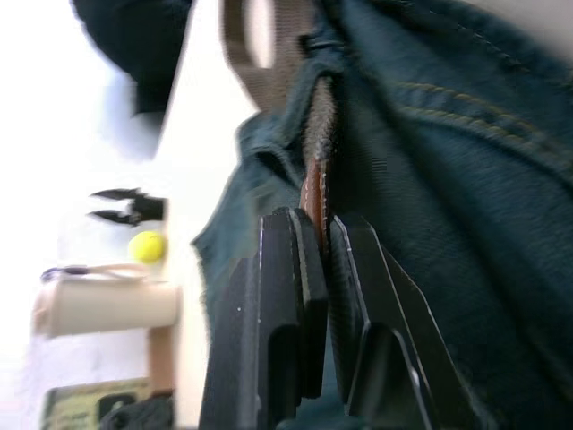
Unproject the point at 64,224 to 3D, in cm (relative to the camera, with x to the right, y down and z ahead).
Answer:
(-44.6, 1.9, 70.7)

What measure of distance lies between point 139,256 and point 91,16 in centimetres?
56.7

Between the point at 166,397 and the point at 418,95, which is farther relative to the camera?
the point at 166,397

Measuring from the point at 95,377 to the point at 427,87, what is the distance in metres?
0.632

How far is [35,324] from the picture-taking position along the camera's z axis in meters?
0.458

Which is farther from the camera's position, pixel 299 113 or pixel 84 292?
pixel 84 292

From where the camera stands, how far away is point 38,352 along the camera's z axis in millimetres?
548

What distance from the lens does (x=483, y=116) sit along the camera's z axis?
0.104 m

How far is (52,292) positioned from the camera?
18.44 inches

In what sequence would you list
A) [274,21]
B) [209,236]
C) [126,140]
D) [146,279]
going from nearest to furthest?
[274,21], [209,236], [146,279], [126,140]

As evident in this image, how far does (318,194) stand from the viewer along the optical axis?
3.54 inches

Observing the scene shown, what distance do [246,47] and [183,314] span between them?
377mm

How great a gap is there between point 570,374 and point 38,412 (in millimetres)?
638

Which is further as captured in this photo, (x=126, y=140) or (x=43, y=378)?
(x=126, y=140)

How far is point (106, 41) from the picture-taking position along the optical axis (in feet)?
2.715

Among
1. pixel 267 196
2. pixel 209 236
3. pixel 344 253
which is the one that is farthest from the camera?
pixel 209 236

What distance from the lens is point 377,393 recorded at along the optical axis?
62 mm

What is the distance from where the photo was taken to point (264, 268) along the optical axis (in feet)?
0.220

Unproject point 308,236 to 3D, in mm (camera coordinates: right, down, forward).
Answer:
(5, 5, 76)

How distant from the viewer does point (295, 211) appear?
8.5 centimetres

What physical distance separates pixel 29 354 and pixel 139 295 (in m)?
0.207

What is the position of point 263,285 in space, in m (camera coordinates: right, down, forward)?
(-0.004, 0.013, 0.064)
